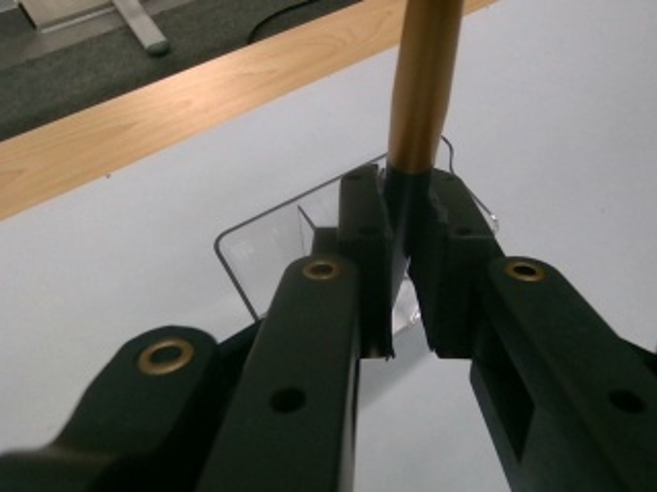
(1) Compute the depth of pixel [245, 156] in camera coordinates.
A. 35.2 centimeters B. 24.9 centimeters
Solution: A. 35.2 centimeters
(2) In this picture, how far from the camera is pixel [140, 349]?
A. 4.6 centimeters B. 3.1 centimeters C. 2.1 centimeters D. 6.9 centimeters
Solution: D. 6.9 centimeters
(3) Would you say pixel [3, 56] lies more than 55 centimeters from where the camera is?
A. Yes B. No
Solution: A. Yes
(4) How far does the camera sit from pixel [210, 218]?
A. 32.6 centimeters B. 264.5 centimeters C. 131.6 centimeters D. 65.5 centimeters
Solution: A. 32.6 centimeters
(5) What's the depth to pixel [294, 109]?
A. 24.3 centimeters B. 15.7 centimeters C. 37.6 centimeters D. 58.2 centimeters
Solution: C. 37.6 centimeters
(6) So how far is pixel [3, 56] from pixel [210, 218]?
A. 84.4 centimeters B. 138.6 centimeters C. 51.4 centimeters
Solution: B. 138.6 centimeters
